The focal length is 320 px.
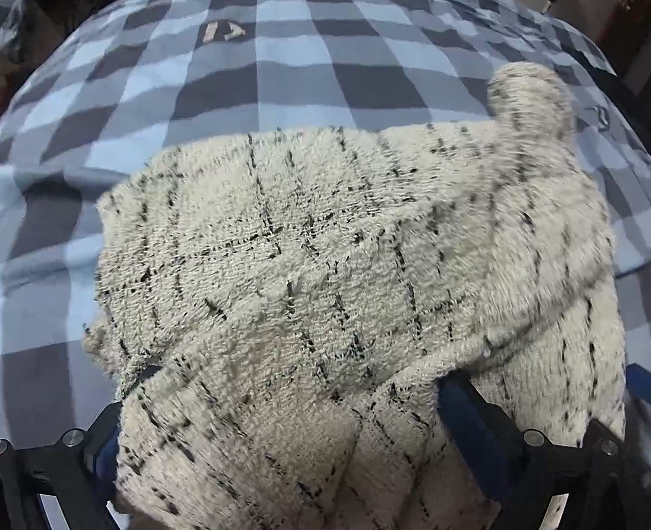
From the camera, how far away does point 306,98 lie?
24.8cm

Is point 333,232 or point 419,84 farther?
point 419,84

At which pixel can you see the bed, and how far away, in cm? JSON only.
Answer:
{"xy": [248, 76], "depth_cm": 25.9}

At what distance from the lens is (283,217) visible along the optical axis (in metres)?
0.099

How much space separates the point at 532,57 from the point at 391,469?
678 mm

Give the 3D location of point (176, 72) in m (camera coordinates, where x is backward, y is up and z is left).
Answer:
(-0.266, 0.210, 0.157)

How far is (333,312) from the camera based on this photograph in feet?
0.297

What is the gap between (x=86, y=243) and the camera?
0.550ft

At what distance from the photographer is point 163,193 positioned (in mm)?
106

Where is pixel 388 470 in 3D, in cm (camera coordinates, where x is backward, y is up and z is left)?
(-8.1, -6.3, -2.0)

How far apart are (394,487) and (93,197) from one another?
24.6 cm

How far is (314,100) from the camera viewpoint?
0.814 feet

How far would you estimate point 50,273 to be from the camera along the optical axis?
0.160 meters

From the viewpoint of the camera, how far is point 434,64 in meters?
0.309

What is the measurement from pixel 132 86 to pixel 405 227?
13.38 inches

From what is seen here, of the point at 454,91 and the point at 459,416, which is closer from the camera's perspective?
the point at 459,416

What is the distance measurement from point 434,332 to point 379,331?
21 millimetres

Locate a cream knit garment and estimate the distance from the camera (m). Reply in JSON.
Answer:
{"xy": [350, 271], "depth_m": 0.092}

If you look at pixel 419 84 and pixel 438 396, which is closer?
pixel 438 396
